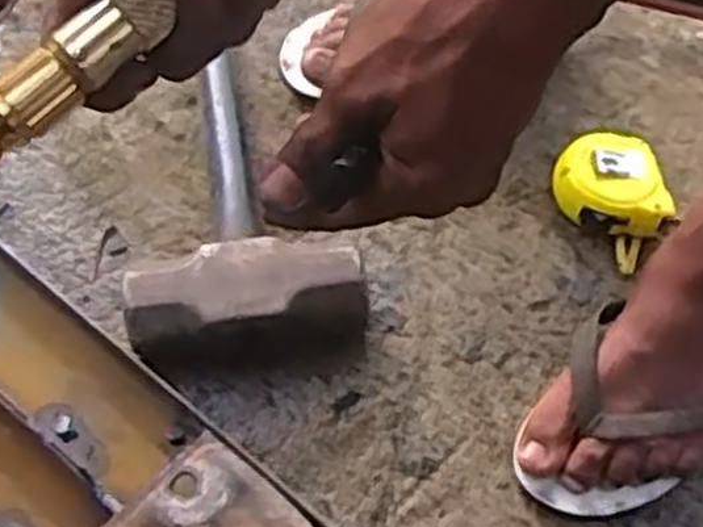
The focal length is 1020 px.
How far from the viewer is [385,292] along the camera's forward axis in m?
0.71

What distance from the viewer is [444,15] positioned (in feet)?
1.09

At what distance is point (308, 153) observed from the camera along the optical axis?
0.37m

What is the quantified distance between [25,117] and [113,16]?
0.163 feet

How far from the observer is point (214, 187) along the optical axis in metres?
0.72

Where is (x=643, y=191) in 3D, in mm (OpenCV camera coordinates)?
(204, -52, 738)

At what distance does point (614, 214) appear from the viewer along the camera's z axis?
736mm

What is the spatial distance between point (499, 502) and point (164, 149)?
0.36 m

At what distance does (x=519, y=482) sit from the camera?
2.110 feet

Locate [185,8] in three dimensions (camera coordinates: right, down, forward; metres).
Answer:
(-0.063, -0.096, 0.377)

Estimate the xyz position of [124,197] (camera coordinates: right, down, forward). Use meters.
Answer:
(-0.171, -0.050, 0.746)

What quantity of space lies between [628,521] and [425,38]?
0.41 meters

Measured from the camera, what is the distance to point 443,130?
34.5cm

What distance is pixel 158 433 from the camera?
25.47 inches

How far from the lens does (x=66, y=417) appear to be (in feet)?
2.13
